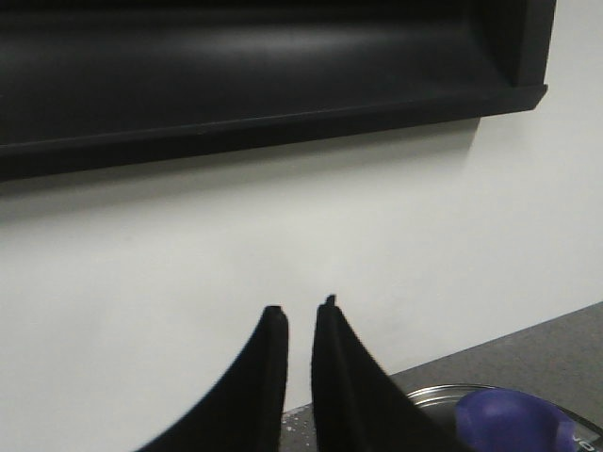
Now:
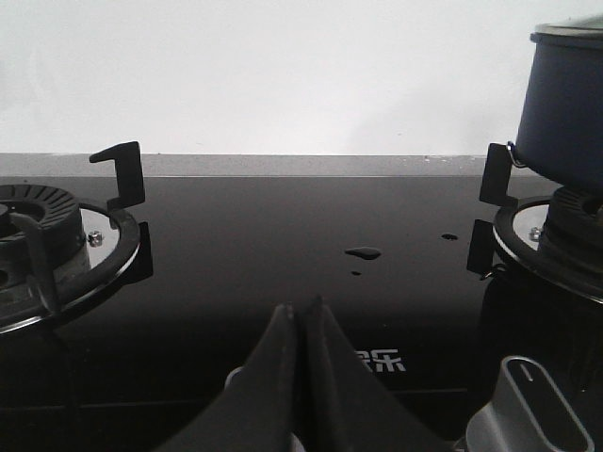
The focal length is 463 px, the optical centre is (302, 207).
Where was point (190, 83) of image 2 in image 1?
out of view
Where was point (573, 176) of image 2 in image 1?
out of view
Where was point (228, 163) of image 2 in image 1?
out of view
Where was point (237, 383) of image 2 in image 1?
on the gripper
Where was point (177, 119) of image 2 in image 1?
out of view
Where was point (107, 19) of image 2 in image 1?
out of view
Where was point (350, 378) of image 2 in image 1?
on the gripper
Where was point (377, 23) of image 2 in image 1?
[177, 312]
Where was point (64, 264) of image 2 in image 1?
out of view
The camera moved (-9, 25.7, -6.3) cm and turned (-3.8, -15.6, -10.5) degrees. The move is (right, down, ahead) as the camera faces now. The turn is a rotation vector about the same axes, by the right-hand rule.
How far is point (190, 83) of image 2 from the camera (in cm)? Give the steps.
In image 1: out of view, so can't triangulate
Estimated depth ≈ 52.2 cm
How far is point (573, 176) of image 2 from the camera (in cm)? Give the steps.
In image 1: out of view, so can't triangulate
Estimated depth ≈ 27.7 cm
